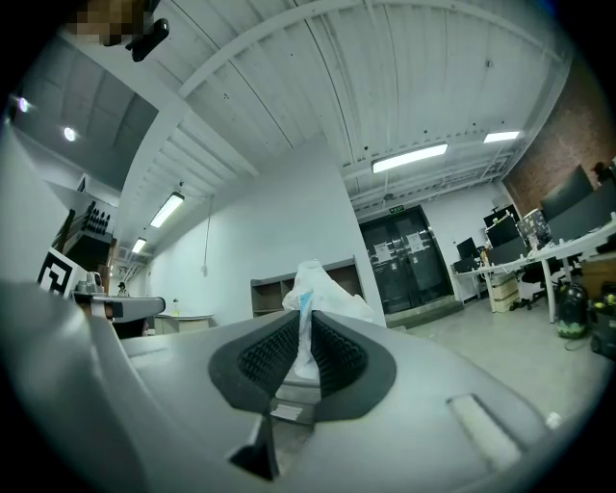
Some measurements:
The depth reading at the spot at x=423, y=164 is 2.10 m.
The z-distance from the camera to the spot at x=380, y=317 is 0.84 m.
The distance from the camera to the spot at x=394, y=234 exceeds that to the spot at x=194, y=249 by 1.42 m.
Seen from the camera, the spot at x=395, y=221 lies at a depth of 3.41 m.
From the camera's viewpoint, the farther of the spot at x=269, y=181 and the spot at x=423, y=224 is the spot at x=423, y=224.
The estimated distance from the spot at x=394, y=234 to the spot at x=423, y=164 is 1.77 m.
